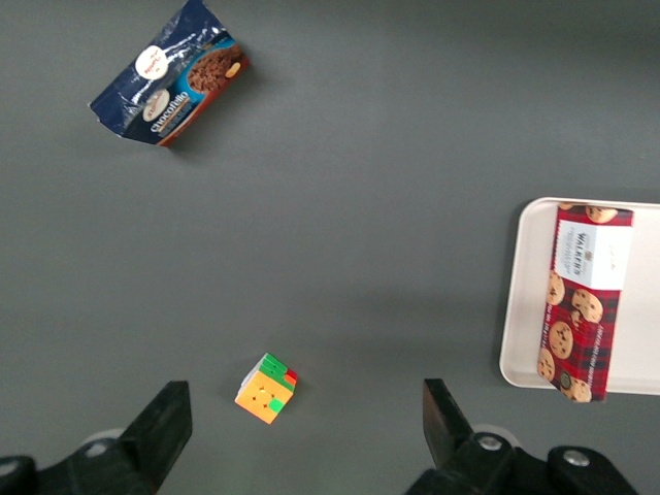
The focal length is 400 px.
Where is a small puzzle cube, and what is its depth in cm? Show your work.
Location: (266, 388)
Edge pixels: (249, 411), (284, 366)
Size in pixels = √((284 - 249)² + (411 - 366)²) = 57 px
True size ≈ 7.2 cm
Depth = focal length · true size / size in pixels = 400 · 7.2 / 57 = 50.5 cm
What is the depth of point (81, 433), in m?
0.590
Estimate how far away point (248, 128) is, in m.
0.511
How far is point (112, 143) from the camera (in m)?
0.516
